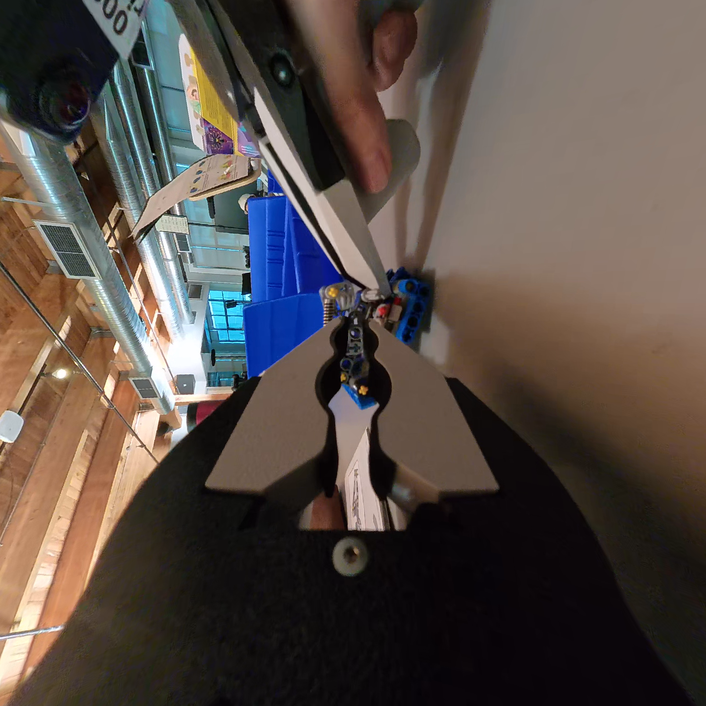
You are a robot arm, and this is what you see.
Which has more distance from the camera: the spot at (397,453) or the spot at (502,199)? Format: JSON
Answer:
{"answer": "spot at (502,199)"}
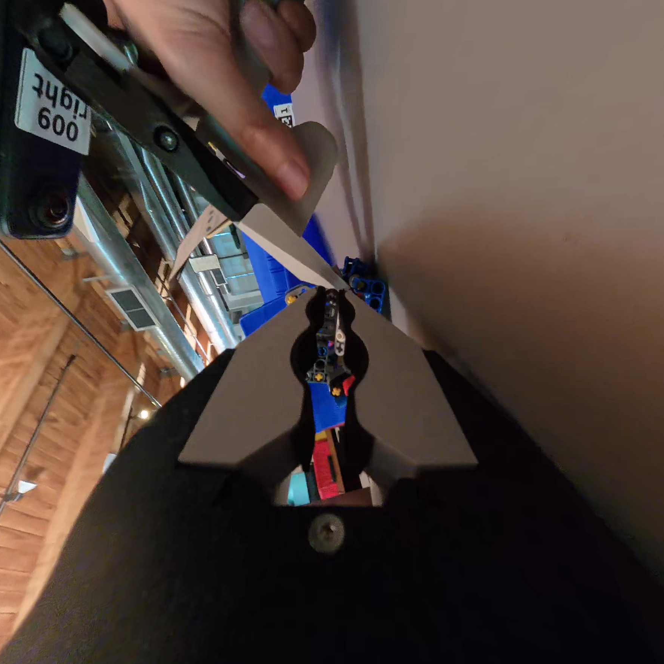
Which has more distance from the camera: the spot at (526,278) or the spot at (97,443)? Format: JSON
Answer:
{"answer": "spot at (97,443)"}
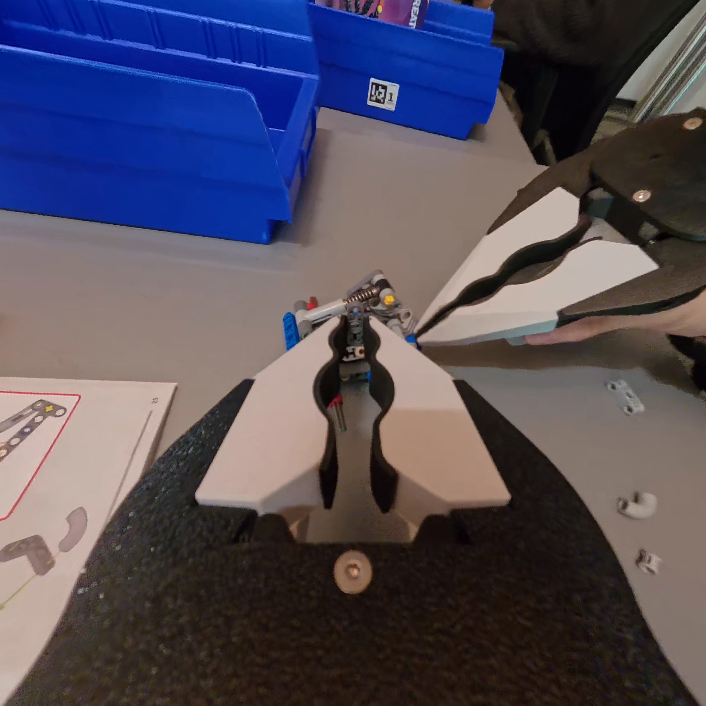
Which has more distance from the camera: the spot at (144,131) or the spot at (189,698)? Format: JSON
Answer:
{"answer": "spot at (144,131)"}
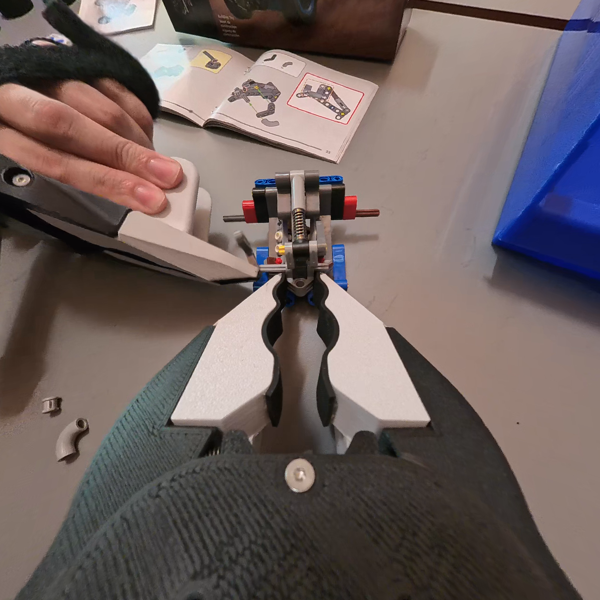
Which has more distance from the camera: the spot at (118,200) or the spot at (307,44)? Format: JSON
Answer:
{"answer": "spot at (307,44)"}
